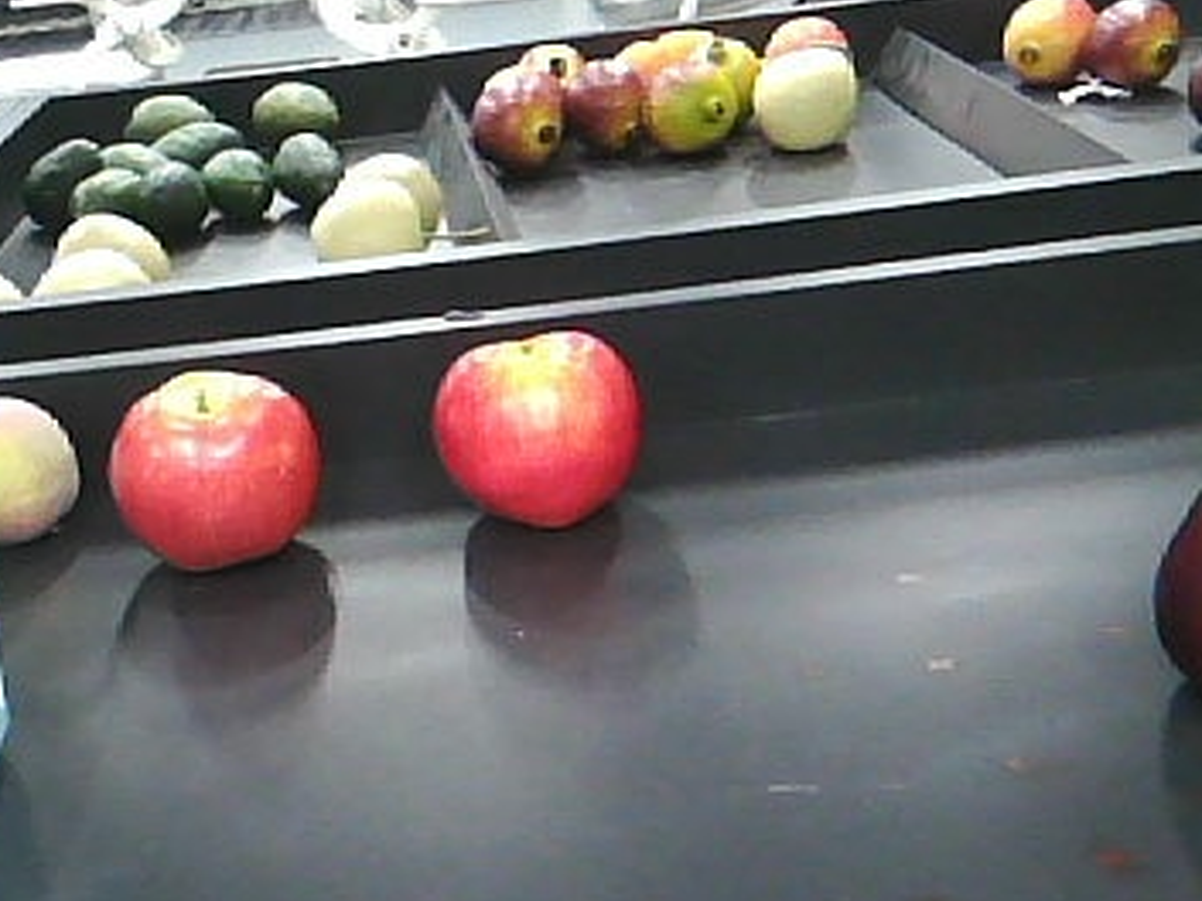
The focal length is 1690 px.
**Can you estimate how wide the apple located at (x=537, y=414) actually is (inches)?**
I'd estimate 3.8 in.

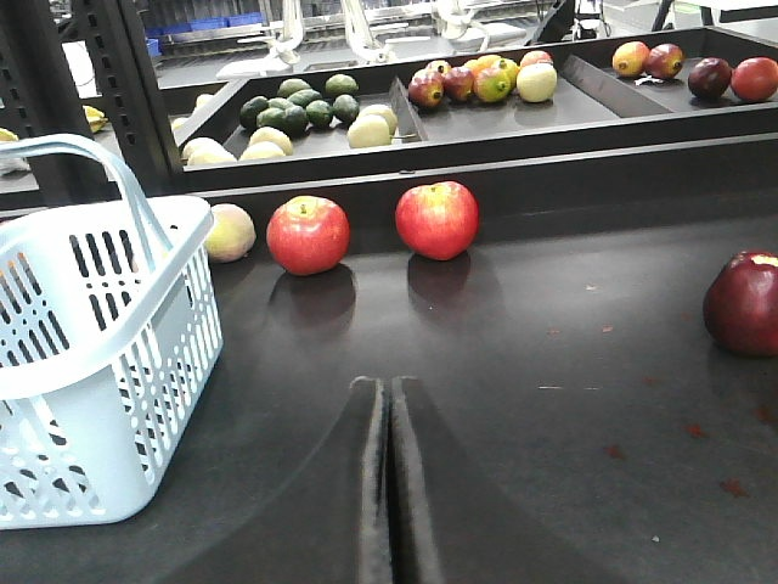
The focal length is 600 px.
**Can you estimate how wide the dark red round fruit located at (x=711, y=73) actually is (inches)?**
I'd estimate 2.8 in.

